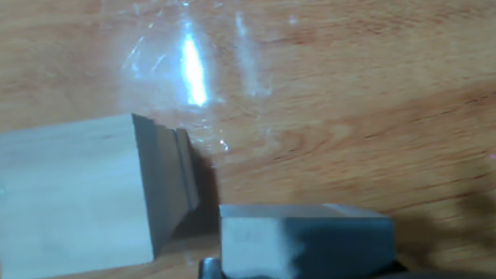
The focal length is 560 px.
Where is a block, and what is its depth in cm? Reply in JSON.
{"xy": [94, 194], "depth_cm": 21.6}
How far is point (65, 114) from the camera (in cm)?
45.7
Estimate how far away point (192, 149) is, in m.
0.450
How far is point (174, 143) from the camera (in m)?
0.357
